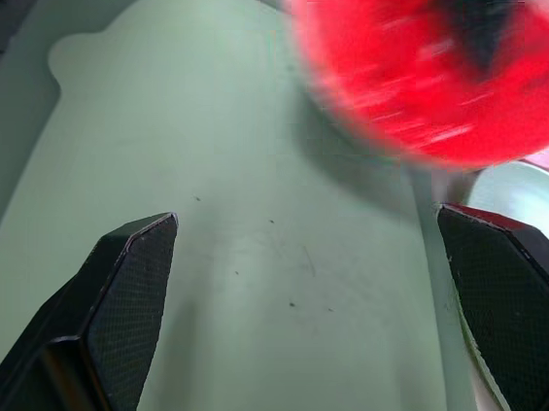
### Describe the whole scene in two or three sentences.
The view looks down on a pale green surface with a few small dark specks on it. Black, textured gripper fingers reach in from the lower left and the right, and a blurry, bright red object with a dark patch fills the upper right. Part of a pale, rounded object shows at the right edge.

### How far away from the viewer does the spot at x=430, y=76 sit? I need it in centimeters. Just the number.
17

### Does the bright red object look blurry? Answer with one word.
Yes

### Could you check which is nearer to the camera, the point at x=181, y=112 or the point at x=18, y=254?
point at x=18, y=254

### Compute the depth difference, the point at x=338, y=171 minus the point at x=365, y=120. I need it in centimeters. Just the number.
3

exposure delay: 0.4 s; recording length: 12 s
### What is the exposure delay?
0.4 s

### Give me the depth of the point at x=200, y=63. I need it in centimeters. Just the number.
18

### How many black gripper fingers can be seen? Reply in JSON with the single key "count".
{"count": 2}

